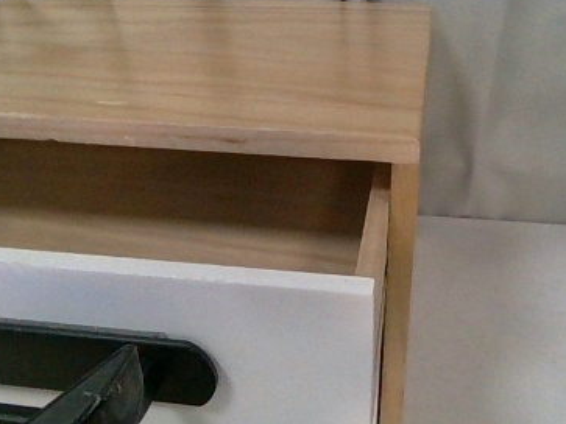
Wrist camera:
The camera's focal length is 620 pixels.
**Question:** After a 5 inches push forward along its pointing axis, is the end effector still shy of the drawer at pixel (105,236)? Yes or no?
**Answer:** Yes.

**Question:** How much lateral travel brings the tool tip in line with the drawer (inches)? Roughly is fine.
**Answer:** left: 5

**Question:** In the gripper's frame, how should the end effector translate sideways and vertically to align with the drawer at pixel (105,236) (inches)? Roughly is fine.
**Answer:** left: 5; down: 5

